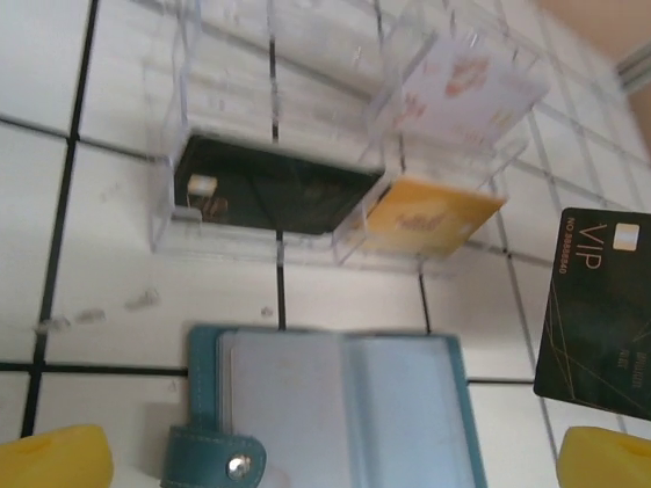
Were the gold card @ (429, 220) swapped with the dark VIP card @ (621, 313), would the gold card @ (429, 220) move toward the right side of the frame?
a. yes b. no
a.

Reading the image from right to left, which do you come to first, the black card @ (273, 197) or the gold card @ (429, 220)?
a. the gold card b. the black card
a.

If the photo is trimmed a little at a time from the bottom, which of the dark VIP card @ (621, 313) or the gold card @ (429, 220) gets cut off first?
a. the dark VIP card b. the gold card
a.

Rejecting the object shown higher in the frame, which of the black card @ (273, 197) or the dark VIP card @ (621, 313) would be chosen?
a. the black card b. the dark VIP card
b.

